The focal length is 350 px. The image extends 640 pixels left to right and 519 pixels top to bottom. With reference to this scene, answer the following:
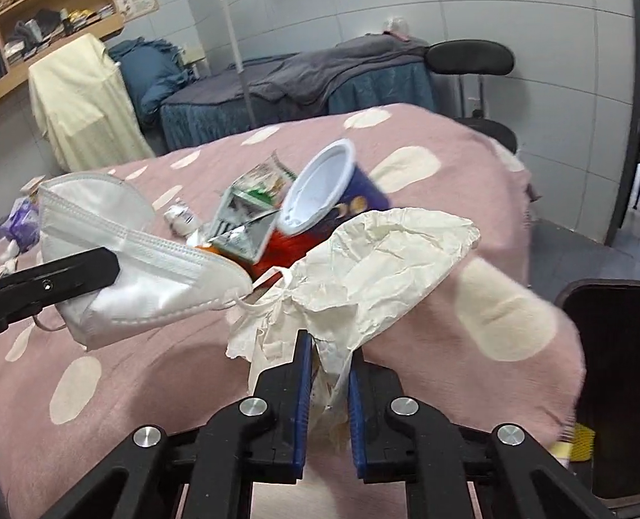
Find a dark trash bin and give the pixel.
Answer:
[631,393]

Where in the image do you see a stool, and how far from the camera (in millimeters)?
(471, 62), 960 millimeters

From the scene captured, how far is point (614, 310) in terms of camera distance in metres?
0.361

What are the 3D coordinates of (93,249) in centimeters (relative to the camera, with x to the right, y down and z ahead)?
(-10.6, -0.4, 13.7)

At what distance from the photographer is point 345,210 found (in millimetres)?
255

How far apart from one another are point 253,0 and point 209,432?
236.9 cm

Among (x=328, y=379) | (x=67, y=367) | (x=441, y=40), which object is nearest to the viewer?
(x=328, y=379)

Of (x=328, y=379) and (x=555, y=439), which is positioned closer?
(x=328, y=379)

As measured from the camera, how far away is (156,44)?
6.996 ft

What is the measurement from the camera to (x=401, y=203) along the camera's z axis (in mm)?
280

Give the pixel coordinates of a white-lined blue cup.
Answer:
(328, 191)

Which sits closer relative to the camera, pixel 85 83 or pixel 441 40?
pixel 441 40

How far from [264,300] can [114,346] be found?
18.3 cm

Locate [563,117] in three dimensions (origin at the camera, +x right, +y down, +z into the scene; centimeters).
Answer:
(84.0, -49.1, 90.5)

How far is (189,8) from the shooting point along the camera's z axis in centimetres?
226.8

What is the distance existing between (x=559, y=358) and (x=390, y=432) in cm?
15.0

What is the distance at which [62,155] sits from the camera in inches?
49.34

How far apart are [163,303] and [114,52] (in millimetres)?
2805

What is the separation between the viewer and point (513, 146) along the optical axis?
870 millimetres

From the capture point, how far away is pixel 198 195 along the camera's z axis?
0.451 meters

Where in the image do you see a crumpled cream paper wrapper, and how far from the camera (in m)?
(373,264), 0.137 m
